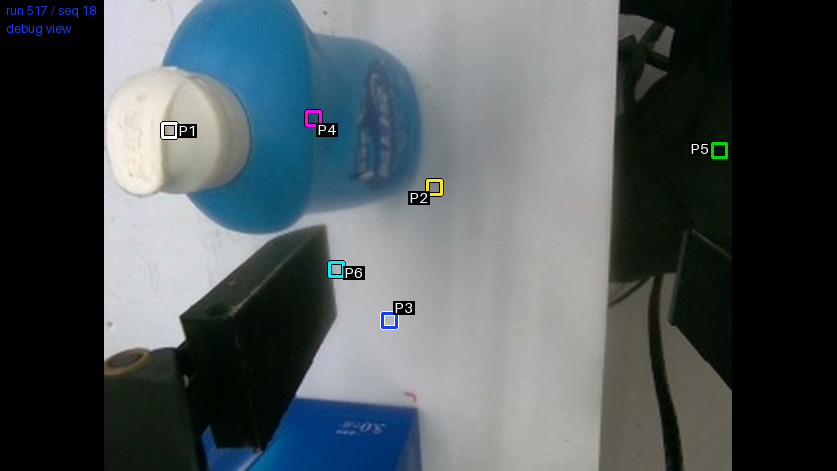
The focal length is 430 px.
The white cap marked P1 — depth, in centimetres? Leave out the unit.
11.4
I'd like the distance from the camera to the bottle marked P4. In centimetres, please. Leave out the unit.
14.6
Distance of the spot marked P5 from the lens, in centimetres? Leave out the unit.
33.7
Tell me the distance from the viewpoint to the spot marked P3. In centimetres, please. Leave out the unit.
33.0
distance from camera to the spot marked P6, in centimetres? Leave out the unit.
33.0
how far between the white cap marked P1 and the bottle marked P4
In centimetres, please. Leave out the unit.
4.5
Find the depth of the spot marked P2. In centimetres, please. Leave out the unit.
29.8
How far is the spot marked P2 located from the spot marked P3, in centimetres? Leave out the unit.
10.9
